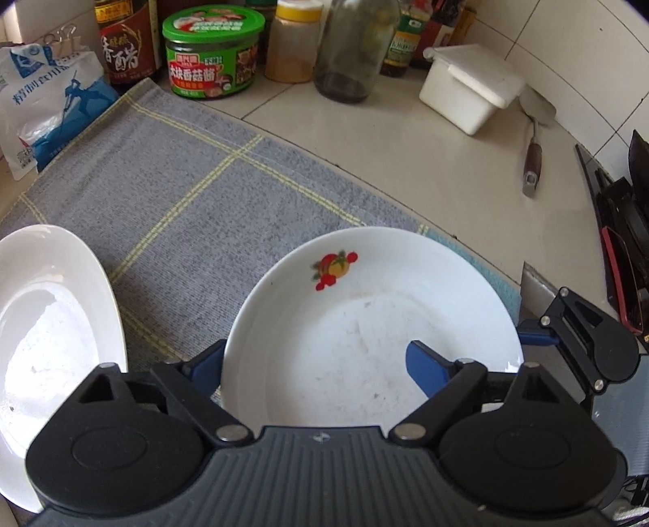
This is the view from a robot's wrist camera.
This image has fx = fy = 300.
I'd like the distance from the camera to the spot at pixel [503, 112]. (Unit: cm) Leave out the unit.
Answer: 40.4
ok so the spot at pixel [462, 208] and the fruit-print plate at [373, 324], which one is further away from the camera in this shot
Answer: spot at pixel [462, 208]
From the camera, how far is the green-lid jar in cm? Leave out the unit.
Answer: 21.0
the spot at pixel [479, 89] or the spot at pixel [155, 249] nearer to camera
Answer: spot at pixel [155, 249]
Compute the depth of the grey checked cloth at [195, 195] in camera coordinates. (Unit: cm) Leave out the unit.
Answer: 20.3
